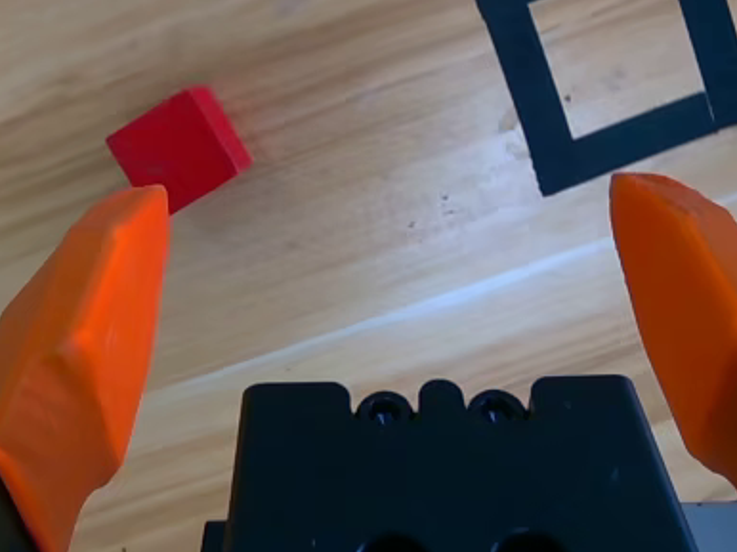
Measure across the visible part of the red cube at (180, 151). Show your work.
Physical span ≈ 3.9 cm
Opposite edges: (153, 107), (206, 193)
Apparent span = sqrt((206 - 153)^2 + (193 - 107)^2) = 101 px
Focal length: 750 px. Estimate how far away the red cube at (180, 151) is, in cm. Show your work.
Distance from the camera = focal length * physical span / apparent span = 750 * 3.9 / 101 = 29.0 cm
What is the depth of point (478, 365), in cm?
34.4
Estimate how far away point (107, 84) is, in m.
0.334
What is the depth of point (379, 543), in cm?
6.6
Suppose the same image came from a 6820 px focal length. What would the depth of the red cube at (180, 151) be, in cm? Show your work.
Distance from the camera = focal length * physical span / apparent span = 6820 * 3.9 / 101 = 263.3 cm
